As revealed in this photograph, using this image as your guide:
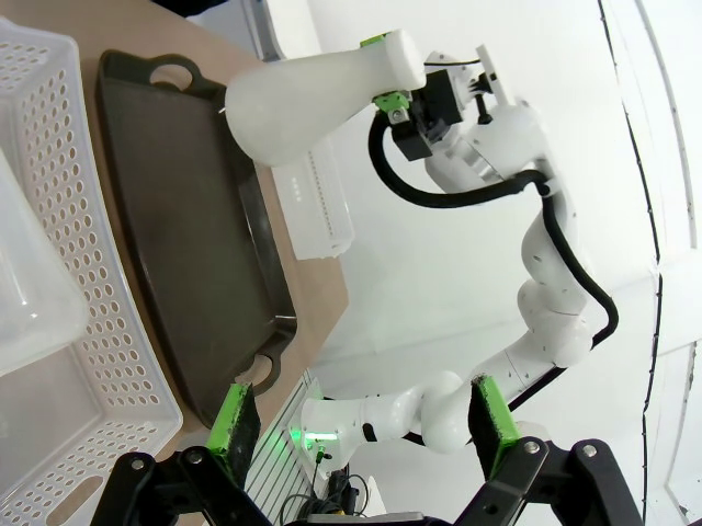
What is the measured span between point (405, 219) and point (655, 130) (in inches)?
53.97

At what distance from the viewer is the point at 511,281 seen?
1.764 meters

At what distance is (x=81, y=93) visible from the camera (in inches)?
7.91

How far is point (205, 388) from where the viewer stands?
39.1 cm

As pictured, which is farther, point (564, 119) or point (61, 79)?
point (564, 119)

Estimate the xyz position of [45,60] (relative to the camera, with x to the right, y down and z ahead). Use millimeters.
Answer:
(-207, -141, 185)

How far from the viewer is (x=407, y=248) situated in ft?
5.790

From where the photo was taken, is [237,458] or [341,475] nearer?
[237,458]

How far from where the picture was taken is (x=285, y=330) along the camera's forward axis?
0.601 meters

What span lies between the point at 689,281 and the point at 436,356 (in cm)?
154.0

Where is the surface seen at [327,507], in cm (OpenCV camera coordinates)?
(-6.4, 66.3, 96.4)

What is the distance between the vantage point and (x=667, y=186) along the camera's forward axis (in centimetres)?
153.0

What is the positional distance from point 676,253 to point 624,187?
20.86 inches

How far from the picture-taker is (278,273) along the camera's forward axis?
598mm

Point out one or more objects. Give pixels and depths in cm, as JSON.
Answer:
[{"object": "held flask", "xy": [312, 96], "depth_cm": 31.4}]

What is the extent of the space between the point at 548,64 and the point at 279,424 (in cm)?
172.3

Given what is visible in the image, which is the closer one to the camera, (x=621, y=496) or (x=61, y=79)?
(x=621, y=496)

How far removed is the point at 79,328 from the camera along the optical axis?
179mm
